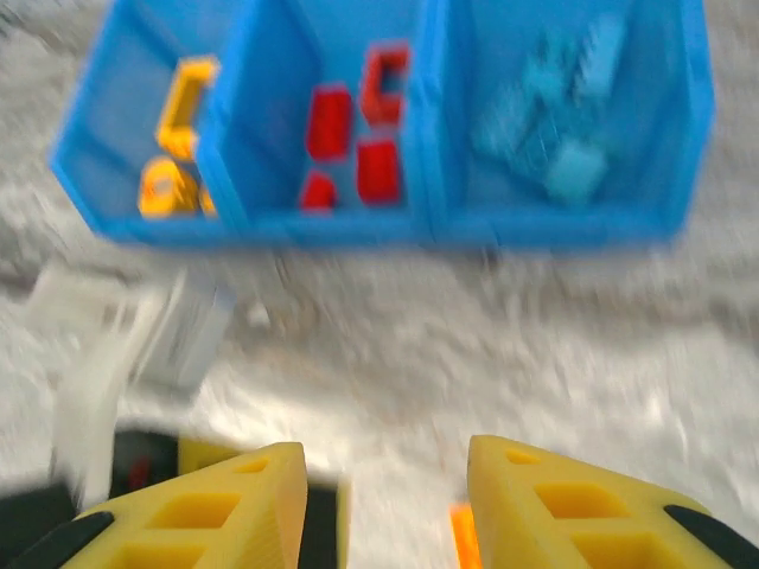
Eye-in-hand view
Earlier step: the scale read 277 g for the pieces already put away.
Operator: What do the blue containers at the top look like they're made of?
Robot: Plastic, by the look
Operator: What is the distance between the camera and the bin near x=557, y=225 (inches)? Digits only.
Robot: 11.4
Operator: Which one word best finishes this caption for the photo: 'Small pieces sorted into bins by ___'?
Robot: Colour
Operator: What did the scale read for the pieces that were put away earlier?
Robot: The scale read 277 g.
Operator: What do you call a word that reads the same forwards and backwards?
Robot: A palindrome
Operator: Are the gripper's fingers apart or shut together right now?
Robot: Apart, so it's open
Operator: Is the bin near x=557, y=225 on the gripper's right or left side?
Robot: right
